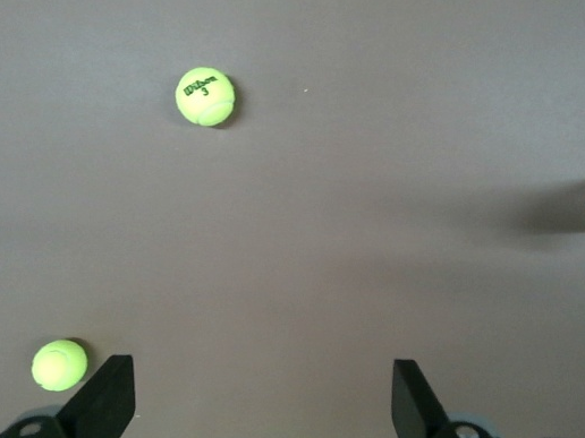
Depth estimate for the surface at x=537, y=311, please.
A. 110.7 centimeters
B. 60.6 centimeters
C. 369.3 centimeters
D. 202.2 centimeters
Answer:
B.
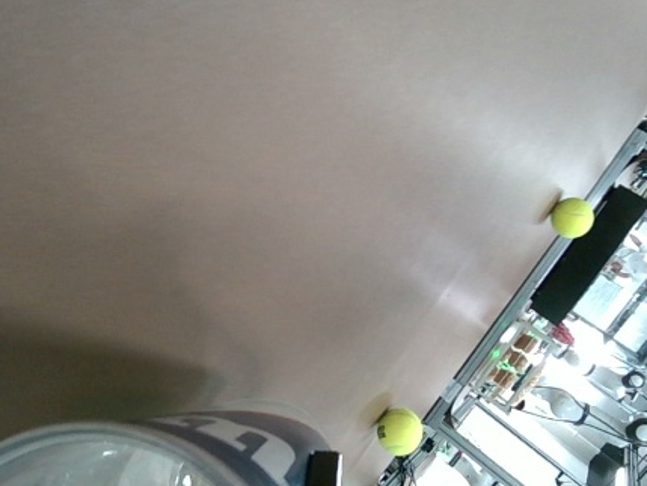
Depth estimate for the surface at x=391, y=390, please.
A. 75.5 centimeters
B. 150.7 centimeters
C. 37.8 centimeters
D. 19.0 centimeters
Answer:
A.
